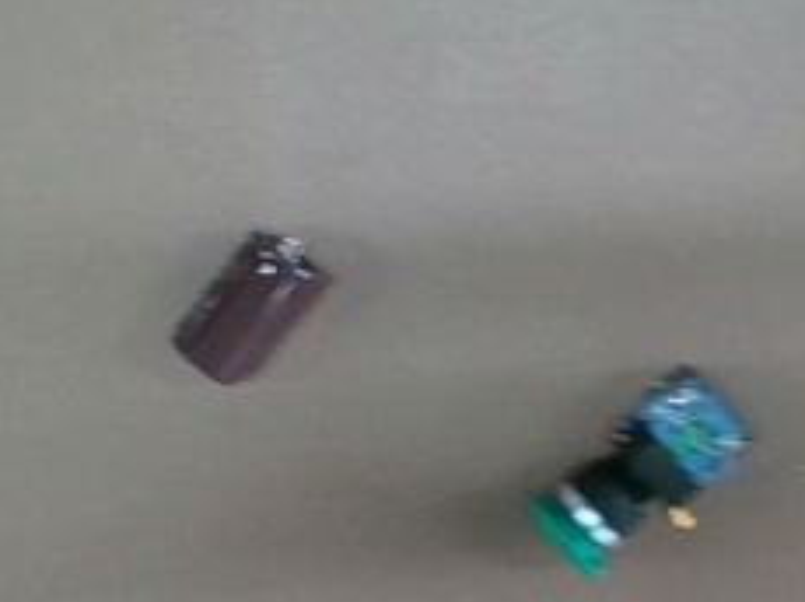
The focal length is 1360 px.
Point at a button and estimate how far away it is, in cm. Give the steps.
Location: (628, 484)
Edges: (564, 557), (727, 404)
Size in pixels = sqrt((727 - 564)^2 + (557 - 404)^2) = 224 px
Real size: about 7.9 cm
Distance = focal length * real size / size in pixels = 1360 * 7.9 / 224 = 48.0 cm
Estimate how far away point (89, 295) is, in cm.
49.6
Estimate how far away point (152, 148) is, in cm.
48.5
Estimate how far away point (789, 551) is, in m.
0.505
